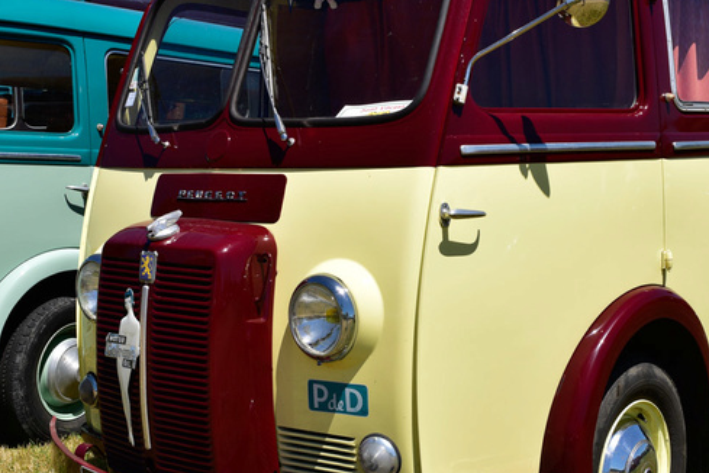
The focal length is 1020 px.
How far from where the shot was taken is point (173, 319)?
319 cm

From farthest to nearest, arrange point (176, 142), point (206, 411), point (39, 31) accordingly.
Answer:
1. point (39, 31)
2. point (176, 142)
3. point (206, 411)

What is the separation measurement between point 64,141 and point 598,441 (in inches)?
139

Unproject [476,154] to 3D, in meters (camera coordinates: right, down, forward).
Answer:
(0.37, -0.25, 3.09)

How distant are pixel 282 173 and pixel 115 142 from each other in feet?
3.42

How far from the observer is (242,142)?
137 inches

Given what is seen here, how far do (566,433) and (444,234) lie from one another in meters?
0.78

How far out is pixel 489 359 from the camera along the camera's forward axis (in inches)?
123

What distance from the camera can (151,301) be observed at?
128 inches

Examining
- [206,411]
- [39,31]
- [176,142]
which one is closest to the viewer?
[206,411]

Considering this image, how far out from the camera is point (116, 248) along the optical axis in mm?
3417

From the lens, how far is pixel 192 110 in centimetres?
385

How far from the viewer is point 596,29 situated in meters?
3.61

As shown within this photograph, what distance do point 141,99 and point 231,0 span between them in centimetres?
54

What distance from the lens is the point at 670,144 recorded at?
12.4ft

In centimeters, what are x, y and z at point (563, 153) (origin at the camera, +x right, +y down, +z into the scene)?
(69, -28, 335)

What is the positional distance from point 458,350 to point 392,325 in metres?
0.24

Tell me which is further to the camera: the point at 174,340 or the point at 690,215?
the point at 690,215

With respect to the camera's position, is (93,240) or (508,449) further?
(93,240)

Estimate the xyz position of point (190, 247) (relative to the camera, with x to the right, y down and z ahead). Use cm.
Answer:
(-50, 3, 317)

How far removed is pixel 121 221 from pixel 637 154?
1.90 m

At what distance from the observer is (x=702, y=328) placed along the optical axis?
386 cm

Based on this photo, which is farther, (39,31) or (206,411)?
(39,31)
